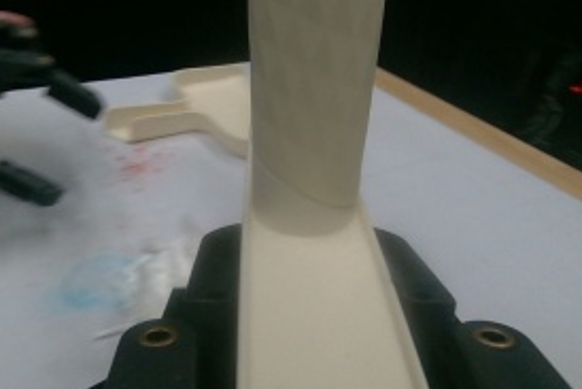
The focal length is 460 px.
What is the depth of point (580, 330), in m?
0.283
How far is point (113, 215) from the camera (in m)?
0.326
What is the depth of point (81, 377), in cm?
22.7
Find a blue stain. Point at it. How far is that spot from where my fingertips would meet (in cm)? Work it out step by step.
Where the fingertips would meet: at (299, 277), depth ~ 11.2 cm
Blue stain: at (98, 285), depth ~ 27.4 cm
Ahead = object depth - fingertip depth = 27.4 - 11.2 = 16.2 cm
Right of the fingertips ~ -10.6 cm
Down from the fingertips ~ 1.5 cm
Distance = sqrt(ahead**2 + right**2 + down**2) = sqrt(16.2**2 + (-10.6)**2 + 1.5**2) = 19.4 cm
